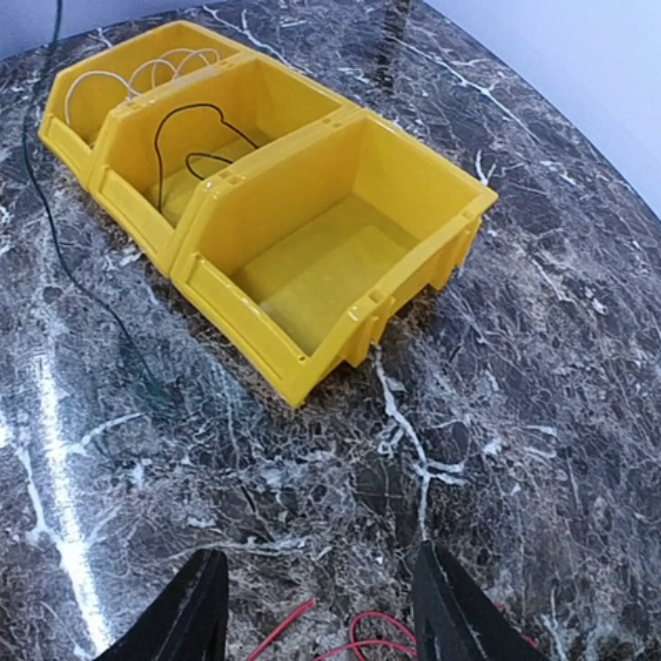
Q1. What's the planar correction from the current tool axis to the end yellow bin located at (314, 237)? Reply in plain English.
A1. Relative to where the gripper currently aims, the end yellow bin located at (314, 237) lies 0.005 metres left and 0.001 metres up.

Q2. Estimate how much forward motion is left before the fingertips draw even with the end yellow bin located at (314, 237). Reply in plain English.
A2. The axial distance from the jaws to the end yellow bin located at (314, 237) is 0.282 metres.

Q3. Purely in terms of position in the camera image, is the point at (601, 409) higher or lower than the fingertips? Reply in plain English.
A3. The point at (601, 409) is higher in the camera image.

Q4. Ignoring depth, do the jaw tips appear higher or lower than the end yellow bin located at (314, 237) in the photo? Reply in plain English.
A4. In the photo, the jaw tips appear lower than the end yellow bin located at (314, 237).

